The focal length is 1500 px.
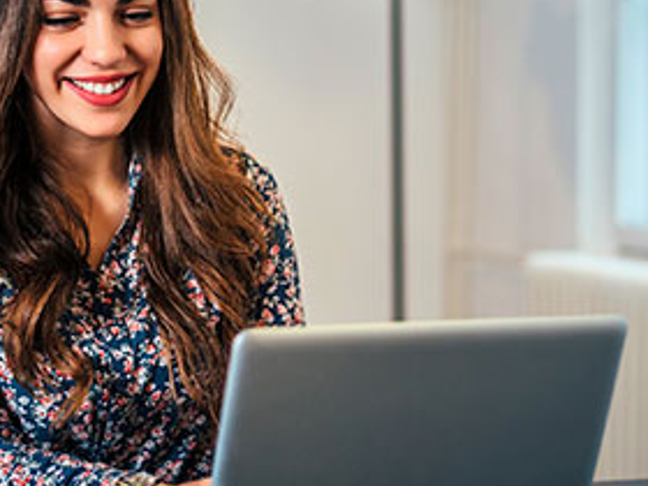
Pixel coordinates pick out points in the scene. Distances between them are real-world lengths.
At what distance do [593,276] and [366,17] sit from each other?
1244mm

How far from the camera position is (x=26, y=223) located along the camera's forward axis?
5.83 feet

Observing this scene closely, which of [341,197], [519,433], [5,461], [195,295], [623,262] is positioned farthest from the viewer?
[341,197]

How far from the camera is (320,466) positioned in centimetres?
114

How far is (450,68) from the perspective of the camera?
14.8ft

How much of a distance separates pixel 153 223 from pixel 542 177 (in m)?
2.42

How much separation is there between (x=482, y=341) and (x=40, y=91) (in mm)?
819

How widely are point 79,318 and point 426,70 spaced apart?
9.50 feet

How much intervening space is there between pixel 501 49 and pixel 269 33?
2.21 feet

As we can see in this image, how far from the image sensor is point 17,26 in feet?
5.71

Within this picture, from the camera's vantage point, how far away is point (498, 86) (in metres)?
4.32

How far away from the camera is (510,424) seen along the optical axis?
1.20 meters

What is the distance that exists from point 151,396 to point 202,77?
0.44 meters

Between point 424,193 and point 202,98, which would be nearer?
point 202,98

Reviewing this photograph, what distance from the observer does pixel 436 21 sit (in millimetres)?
4499

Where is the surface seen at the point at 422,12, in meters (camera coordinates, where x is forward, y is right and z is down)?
(4.49, 0.30, -0.70)

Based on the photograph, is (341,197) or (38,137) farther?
(341,197)

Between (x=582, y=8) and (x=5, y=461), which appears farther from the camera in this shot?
(x=582, y=8)

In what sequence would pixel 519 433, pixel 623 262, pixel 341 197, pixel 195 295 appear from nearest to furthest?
pixel 519 433, pixel 195 295, pixel 623 262, pixel 341 197

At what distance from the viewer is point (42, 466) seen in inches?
59.0

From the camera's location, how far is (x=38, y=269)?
1718 millimetres

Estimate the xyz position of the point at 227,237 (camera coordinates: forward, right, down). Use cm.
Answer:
(185, -12, -1)

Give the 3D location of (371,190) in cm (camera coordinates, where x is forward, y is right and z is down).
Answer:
(447, 14, -16)
